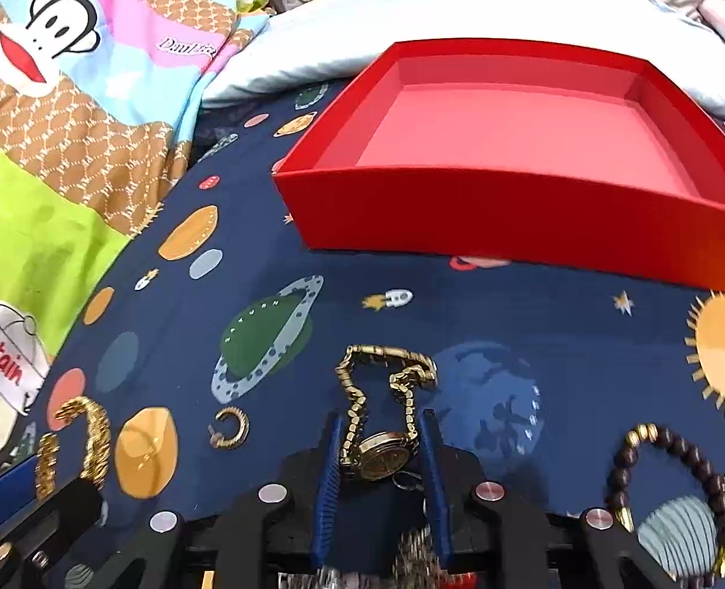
| pixel (500,211) distance to camera | 13.4 cm |
| Distance (the empty red tray at pixel (527,217), pixel (399,253)) | 6.5 cm |
| camera depth of pixel (415,107) | 27.5 cm |
| gold watch (x, y) | (382,451) |
